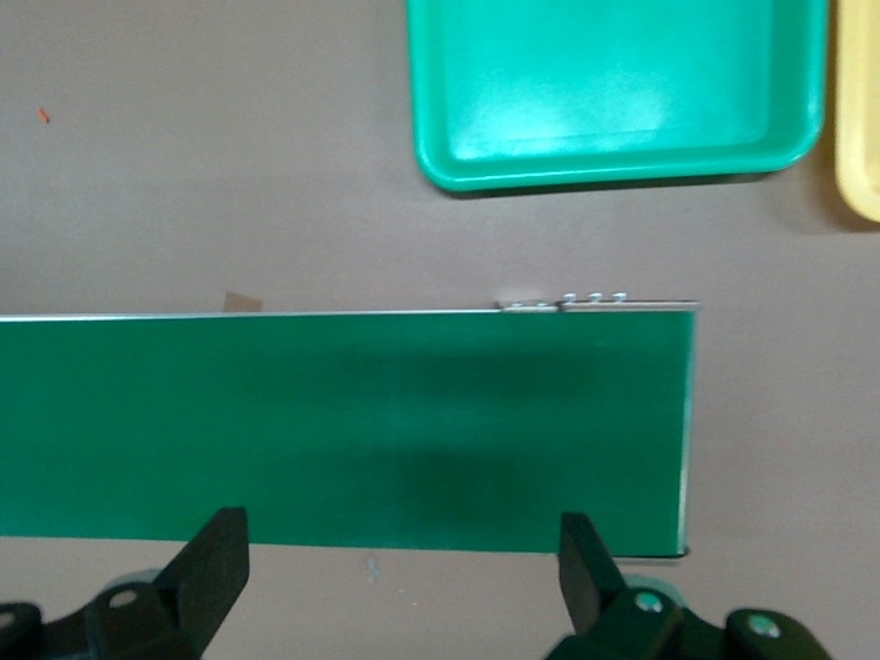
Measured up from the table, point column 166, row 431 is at 7cm.
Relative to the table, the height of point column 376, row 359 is 7cm.
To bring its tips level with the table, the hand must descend 23cm.
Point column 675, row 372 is 7cm above the table.
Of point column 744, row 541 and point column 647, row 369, point column 744, row 541 is lower.
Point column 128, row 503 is 7cm above the table.
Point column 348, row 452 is 7cm above the table.
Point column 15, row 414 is 7cm above the table.
